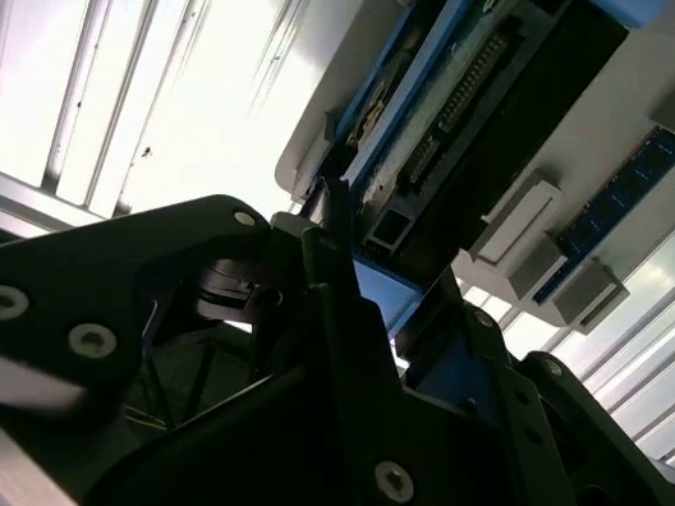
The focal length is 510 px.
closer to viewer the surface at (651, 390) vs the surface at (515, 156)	the surface at (515, 156)
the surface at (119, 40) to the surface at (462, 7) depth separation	12.2cm
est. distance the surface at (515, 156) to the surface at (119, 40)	21.2cm
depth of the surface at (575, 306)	28.9cm
